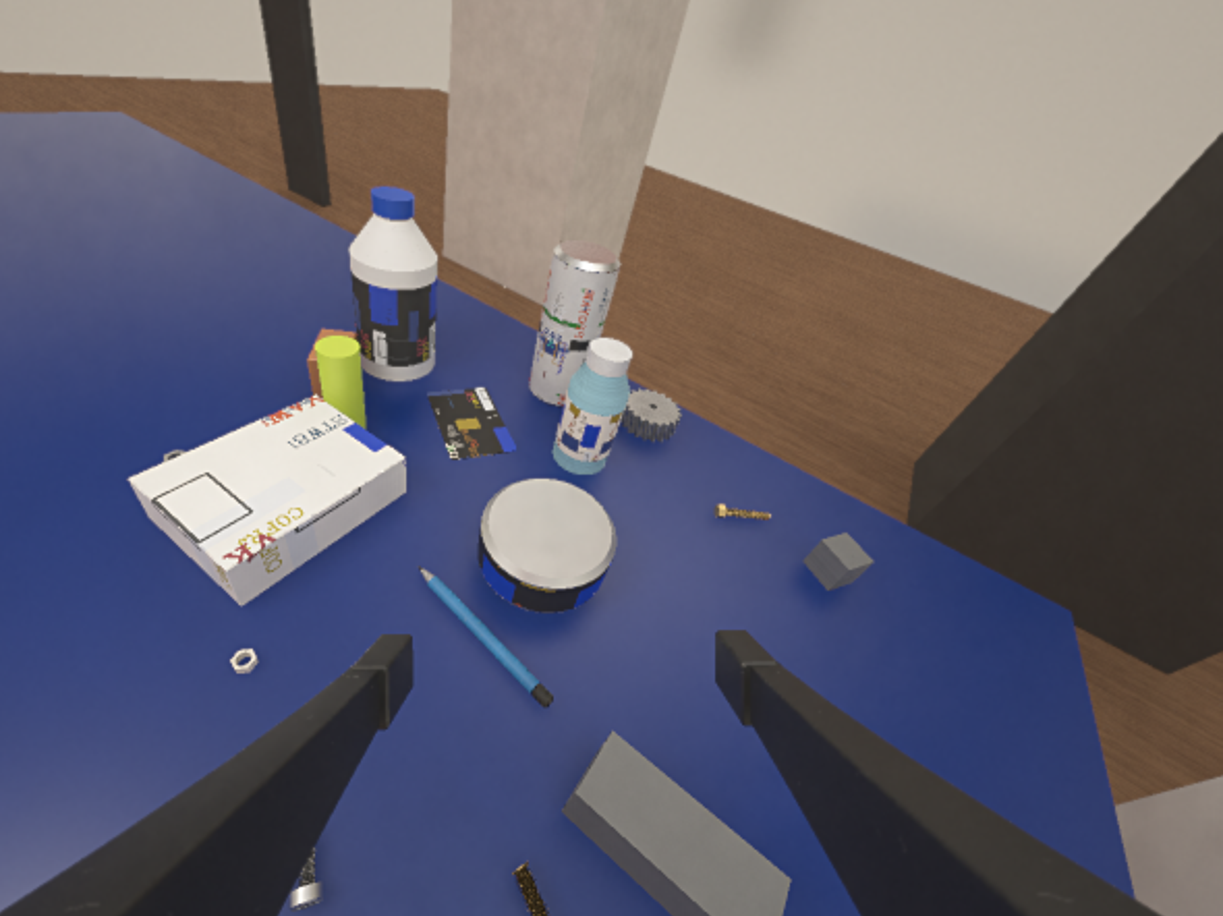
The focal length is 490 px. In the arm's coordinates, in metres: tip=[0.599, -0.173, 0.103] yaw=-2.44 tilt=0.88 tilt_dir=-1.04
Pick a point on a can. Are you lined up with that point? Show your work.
Can: at (546, 546)
Where the gripper would land if lowered vertically: (494, 817)
Offset right in the picture ~ 0.016 m
Offset up in the picture ~ 0.124 m
Picture right, in the arm's axes = (cos(yaw), sin(yaw)) = (cos(-2.44), sin(-2.44)) = (-0.764, -0.645)
Picture up, in the arm's axes = (-sin(yaw), cos(yaw)) = (0.645, -0.764)
Move = offset right * picture right + offset up * picture up = 0.016 * (-0.764, -0.645) + 0.124 * (0.645, -0.764) = (0.068, -0.105) m
Target = tip + move = (0.599, -0.173) + (0.068, -0.105) = (0.667, -0.278) m
Length of the move = sqrt(0.068**2 + (-0.105)**2) = 0.125 m
Lined up (within 0.02 m)? 0.125 >= 0.02, so no
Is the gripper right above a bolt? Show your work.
Bolt: at (537, 908)
Where the gripper would land if lowered vertically: (494, 817)
Offset right in the picture ~ 0.020 m
Offset up in the picture ~ -0.031 m
Picture right, in the arm's axes = (cos(yaw), sin(yaw)) = (cos(-2.44), sin(-2.44)) = (-0.764, -0.645)
Picture up, in the arm's axes = (-sin(yaw), cos(yaw)) = (0.645, -0.764)
Move = offset right * picture right + offset up * picture up = 0.020 * (-0.764, -0.645) + (-0.031) * (0.645, -0.764) = (-0.035, 0.011) m
Target = tip + move = (0.599, -0.173) + (-0.035, 0.011) = (0.564, -0.162) m
Length of the move = sqrt((-0.035)**2 + 0.011**2) = 0.037 m
Lined up (within 0.02 m)? 0.037 >= 0.02, so no
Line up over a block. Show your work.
Block: at (678, 850)
Where the gripper would land if lowered vertically: (494, 817)
Offset right in the picture ~ 0.073 m
Offset up in the picture ~ -0.014 m
Picture right, in the arm's axes = (cos(yaw), sin(yaw)) = (cos(-2.44), sin(-2.44)) = (-0.764, -0.645)
Picture up, in the arm's axes = (-sin(yaw), cos(yaw)) = (0.645, -0.764)
Move = offset right * picture right + offset up * picture up = 0.073 * (-0.764, -0.645) + (-0.014) * (0.645, -0.764) = (-0.065, -0.036) m
Target = tip + move = (0.599, -0.173) + (-0.065, -0.036) = (0.534, -0.209) m
Length of the move = sqrt((-0.065)**2 + (-0.036)**2) = 0.074 m
Already lined up (within 0.02 m)? 0.074 >= 0.02, so no
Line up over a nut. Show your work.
Nut: at (241, 655)
Where the gripper would land if lowered vertically: (494, 817)
Offset right in the picture ~ -0.131 m
Offset up in the picture ~ 0.061 m
Picture right, in the arm's axes = (cos(yaw), sin(yaw)) = (cos(-2.44), sin(-2.44)) = (-0.764, -0.645)
Picture up, in the arm's axes = (-sin(yaw), cos(yaw)) = (0.645, -0.764)
Move = offset right * picture right + offset up * picture up = -0.131 * (-0.764, -0.645) + 0.061 * (0.645, -0.764) = (0.139, 0.038) m
Target = tip + move = (0.599, -0.173) + (0.139, 0.038) = (0.738, -0.135) m
Length of the move = sqrt(0.139**2 + 0.038**2) = 0.144 m
Already lined up (within 0.02 m)? 0.144 >= 0.02, so no
